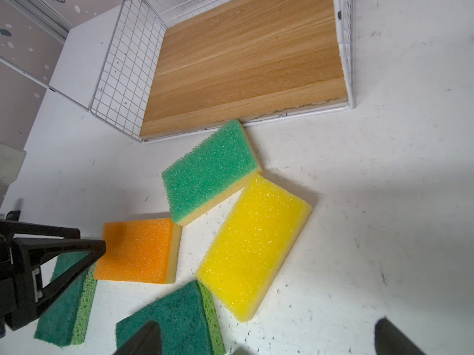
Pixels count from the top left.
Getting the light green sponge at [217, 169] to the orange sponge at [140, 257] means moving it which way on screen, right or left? Left
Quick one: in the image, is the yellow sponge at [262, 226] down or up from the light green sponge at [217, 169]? Down
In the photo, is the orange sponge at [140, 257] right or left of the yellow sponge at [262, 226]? Left
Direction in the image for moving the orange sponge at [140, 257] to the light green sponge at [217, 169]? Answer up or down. Up
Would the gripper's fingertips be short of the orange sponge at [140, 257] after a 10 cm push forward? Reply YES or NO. YES
